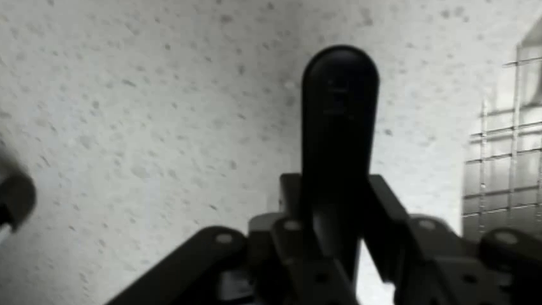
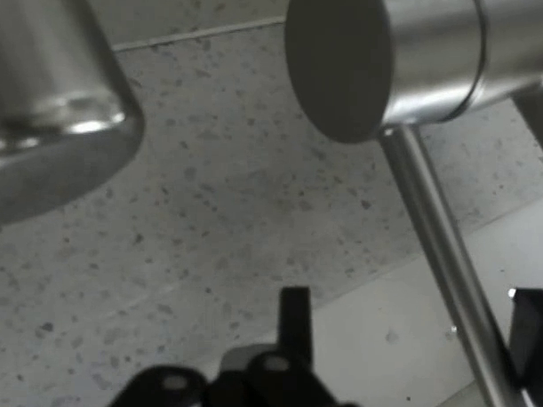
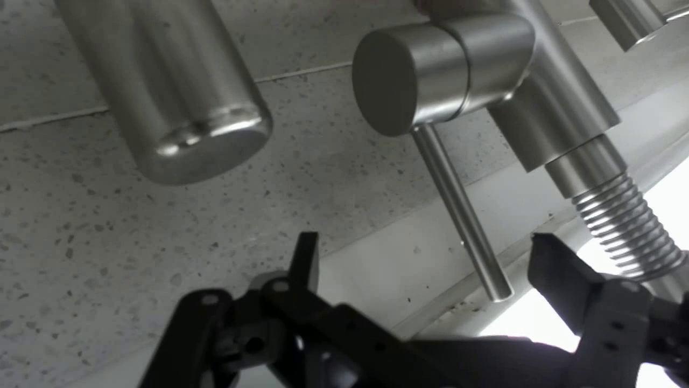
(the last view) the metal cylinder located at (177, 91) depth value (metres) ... 0.107
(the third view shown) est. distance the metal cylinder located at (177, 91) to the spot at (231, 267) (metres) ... 0.090
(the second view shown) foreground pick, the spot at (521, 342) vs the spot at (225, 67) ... spot at (521, 342)
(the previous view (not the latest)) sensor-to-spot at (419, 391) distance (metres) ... 0.211
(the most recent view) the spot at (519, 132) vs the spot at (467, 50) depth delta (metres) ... 0.030
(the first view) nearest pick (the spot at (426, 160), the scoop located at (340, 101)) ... scoop located at (340, 101)
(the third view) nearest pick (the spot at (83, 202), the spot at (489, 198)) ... spot at (83, 202)
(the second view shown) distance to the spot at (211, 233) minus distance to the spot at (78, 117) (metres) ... 0.092
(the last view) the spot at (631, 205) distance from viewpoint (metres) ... 0.179
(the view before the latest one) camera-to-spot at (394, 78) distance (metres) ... 0.152
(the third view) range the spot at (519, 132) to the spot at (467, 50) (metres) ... 0.055
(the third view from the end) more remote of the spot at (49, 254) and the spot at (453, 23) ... spot at (49, 254)
